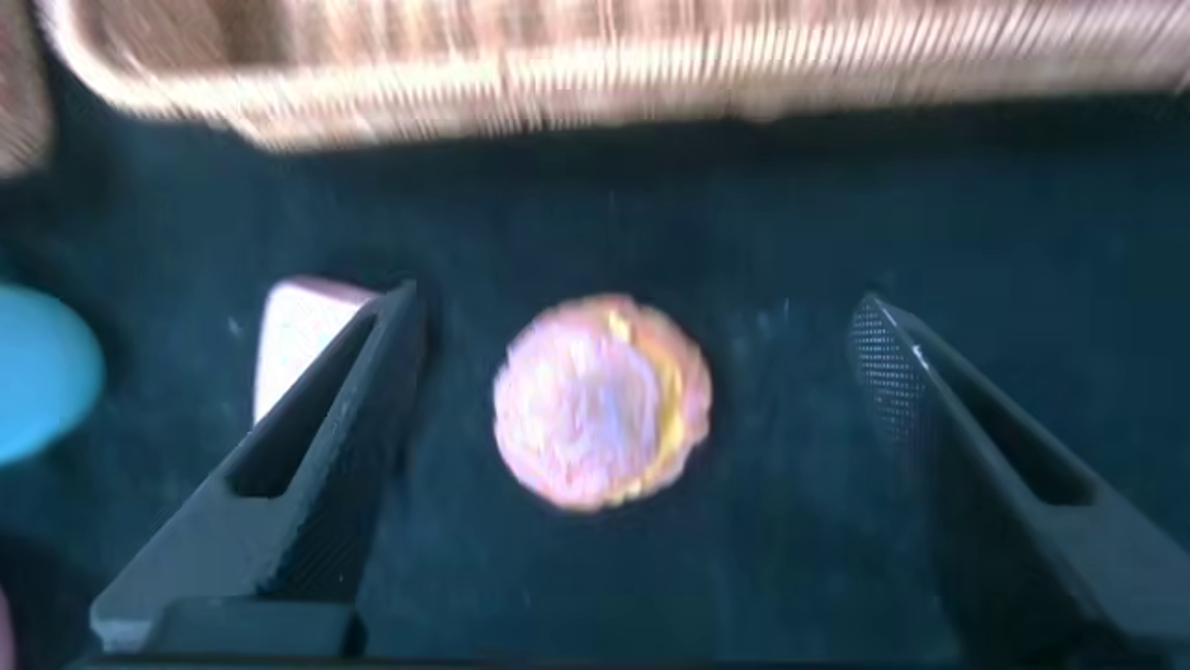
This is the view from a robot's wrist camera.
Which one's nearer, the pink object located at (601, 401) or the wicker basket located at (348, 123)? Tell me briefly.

The pink object is nearer.

